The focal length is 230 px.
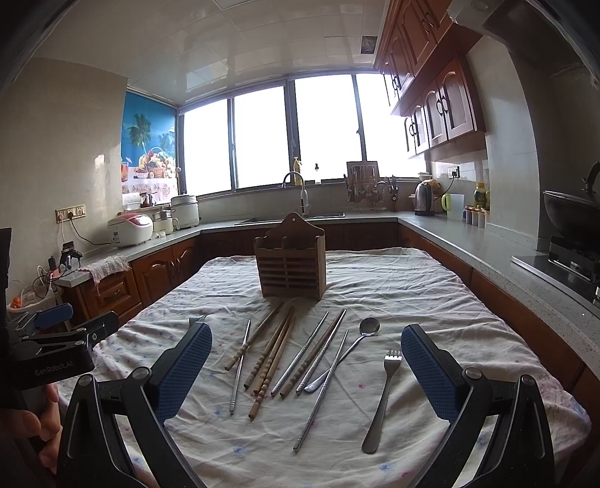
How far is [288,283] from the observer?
1.683 feet

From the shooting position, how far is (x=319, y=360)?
306 millimetres

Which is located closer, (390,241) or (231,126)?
(390,241)

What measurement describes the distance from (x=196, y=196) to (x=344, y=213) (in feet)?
5.387

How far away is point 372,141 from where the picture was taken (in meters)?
1.961

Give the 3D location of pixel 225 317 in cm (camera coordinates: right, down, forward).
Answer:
(-16.3, 12.3, 44.6)

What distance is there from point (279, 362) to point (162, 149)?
2.554m

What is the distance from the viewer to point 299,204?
2.032m

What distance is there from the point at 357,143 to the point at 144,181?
6.826ft

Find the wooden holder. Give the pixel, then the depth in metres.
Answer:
(290,268), 0.501 metres

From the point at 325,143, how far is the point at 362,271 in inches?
71.06

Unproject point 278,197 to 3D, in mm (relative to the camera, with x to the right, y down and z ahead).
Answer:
(-239, -548, 2059)

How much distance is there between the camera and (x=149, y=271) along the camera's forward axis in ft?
3.636

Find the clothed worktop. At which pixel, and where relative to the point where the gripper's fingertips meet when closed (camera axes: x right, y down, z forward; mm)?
(431,300), offset (264, 54, 299)

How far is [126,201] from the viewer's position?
1.430m

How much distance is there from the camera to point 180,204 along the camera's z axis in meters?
1.799

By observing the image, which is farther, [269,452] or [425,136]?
[425,136]

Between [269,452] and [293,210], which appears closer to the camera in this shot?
[269,452]

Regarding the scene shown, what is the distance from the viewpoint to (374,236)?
4.778 feet
